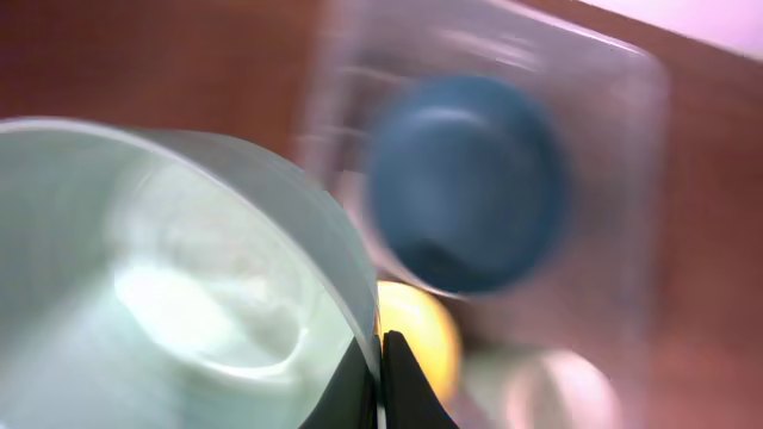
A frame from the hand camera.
Measured point to point, the blue bowl at (464, 179) and the container at (626, 88) are 293 millimeters apart.
The real width of the blue bowl at (464, 179) is roughly 197 millimeters.
For the container versus the blue bowl at (464, 179), the deeper object is the container.
The yellow bowl at (416, 334) appears at a camera distance of 323 millimeters.
